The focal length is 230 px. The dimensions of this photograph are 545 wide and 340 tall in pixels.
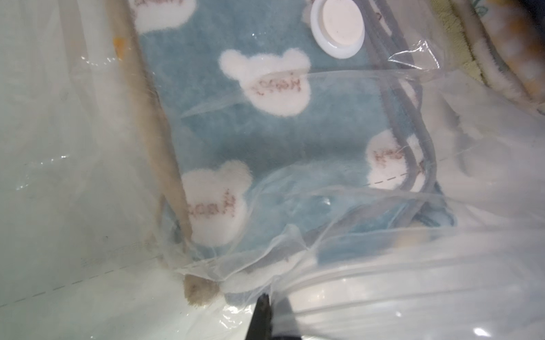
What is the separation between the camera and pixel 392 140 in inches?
6.18

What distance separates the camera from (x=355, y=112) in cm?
15.2

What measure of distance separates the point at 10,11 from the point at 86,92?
8.2 cm

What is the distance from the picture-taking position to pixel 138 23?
0.15 metres

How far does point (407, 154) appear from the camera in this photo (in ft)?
0.53

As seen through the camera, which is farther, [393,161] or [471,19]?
[471,19]

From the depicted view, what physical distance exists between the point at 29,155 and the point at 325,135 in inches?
8.54

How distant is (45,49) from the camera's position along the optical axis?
0.19 meters

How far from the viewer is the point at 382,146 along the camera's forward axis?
0.15 meters

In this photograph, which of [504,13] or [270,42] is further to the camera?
[504,13]

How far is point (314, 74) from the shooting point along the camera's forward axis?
0.15 meters

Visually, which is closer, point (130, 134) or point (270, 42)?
point (270, 42)

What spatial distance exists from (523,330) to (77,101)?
0.51 meters

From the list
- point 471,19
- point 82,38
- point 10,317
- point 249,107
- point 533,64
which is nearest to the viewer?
point 249,107

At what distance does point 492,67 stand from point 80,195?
0.42 metres

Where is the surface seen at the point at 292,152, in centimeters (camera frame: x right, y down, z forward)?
(1.2, -1.0, 13.9)

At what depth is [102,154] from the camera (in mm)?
185

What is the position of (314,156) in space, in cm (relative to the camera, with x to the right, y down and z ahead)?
(2.6, -0.8, 14.2)

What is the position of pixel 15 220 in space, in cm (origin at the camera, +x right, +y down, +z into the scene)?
(-18.4, 3.4, 16.6)

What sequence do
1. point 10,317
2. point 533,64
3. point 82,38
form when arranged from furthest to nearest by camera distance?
1. point 533,64
2. point 82,38
3. point 10,317

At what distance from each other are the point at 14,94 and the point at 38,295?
141 mm

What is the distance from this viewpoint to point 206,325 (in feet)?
0.60
